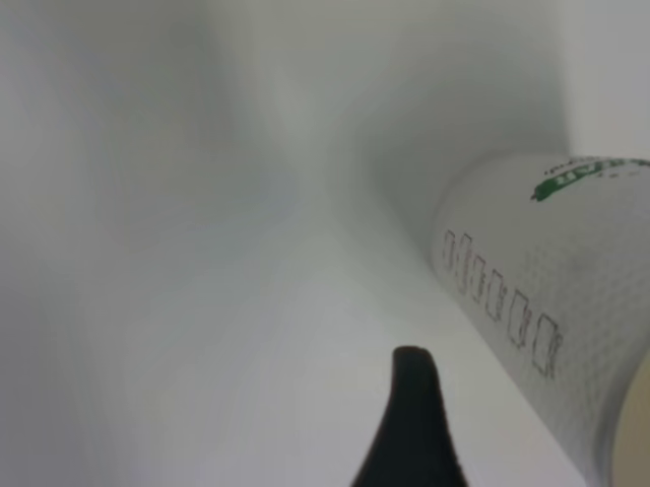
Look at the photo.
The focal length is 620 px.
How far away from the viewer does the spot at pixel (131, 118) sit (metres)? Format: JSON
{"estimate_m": 0.208}
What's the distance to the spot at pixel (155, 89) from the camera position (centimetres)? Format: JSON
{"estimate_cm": 20.7}
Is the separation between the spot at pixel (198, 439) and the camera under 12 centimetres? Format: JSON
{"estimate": false}
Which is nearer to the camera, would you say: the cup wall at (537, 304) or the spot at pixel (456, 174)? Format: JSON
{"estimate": "cup wall at (537, 304)"}
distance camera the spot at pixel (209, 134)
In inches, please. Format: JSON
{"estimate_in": 8.5}
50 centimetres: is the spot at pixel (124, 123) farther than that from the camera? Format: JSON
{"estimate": false}
